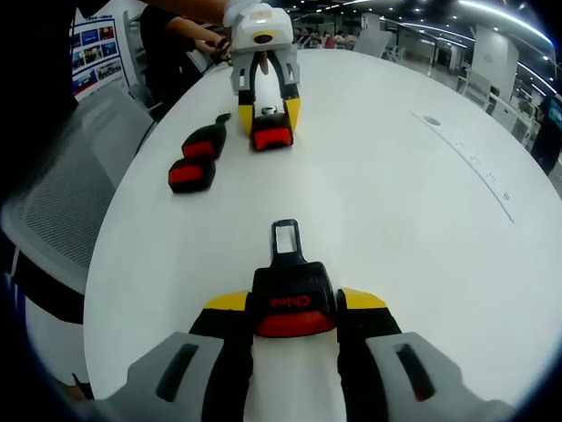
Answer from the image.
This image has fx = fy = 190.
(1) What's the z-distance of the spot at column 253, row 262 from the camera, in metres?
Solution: about 0.147m
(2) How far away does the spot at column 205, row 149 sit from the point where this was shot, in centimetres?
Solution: about 22.2cm
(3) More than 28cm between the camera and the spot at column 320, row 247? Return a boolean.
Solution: false
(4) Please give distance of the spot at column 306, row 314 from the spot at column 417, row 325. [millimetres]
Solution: about 89mm
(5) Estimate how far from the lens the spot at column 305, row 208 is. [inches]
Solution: about 6.9in
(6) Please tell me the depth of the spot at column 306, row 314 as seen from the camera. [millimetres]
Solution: about 96mm
